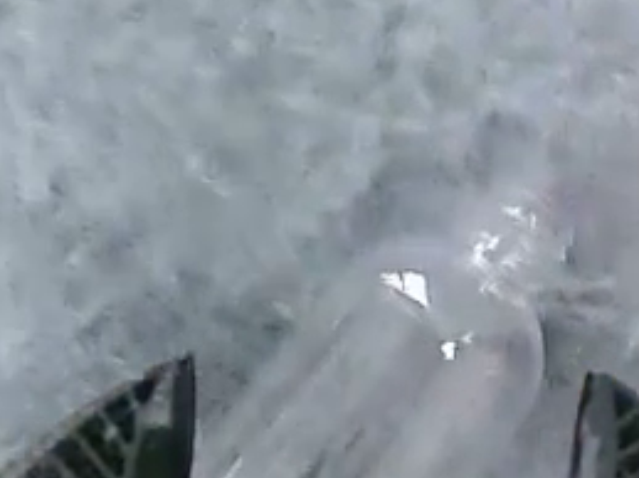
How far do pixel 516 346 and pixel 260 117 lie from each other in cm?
7.7

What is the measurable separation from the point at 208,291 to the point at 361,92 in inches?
2.27

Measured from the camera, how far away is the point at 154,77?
257mm

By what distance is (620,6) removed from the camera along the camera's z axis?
256 mm

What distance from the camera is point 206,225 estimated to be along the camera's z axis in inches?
9.69

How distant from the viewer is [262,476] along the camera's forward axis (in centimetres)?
23.1

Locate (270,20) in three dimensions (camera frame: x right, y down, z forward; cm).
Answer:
(-1.2, -5.1, 26.0)

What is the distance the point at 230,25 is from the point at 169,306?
68 mm

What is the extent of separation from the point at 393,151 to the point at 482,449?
0.07 metres

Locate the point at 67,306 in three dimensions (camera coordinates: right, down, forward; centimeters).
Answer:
(-5.5, 1.5, 24.2)

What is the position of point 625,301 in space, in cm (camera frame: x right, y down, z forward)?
(6.5, 1.3, 23.5)

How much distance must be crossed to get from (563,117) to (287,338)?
0.08 metres

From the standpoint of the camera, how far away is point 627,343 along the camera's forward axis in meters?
0.23

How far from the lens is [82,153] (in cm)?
25.2

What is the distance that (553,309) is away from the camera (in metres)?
0.24

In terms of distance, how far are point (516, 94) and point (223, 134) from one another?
0.220 ft

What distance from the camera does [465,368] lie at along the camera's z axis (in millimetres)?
233

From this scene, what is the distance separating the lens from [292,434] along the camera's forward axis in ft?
0.76
